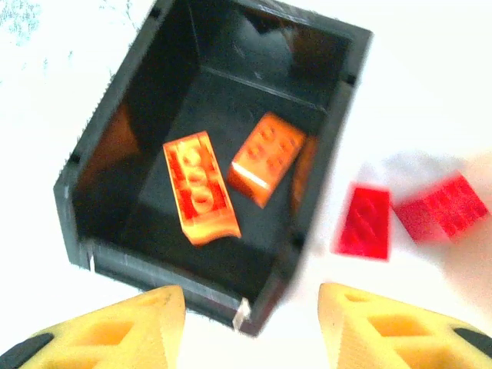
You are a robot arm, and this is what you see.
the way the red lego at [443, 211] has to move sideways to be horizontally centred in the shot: left.
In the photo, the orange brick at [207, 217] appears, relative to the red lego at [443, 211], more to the left.
